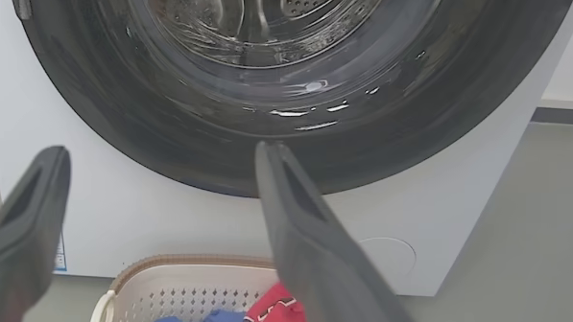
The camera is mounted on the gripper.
Q1. If you measured straight from point (389, 122) to point (543, 252) with a ruler, what would you get?
A1. About 57.4 cm

Q2. i need the depth for point (543, 252)
A2. About 92.3 cm

Q3. Checking: how far is point (163, 203) from my camera right now?
A3. About 57.7 cm

Q4. For my depth test, please say which of point (183, 242) and point (132, 269) is the farther object.
A4. Point (183, 242)

Q5. How far does point (393, 80) lie from the point of view of this shot?
A5. About 49.8 cm

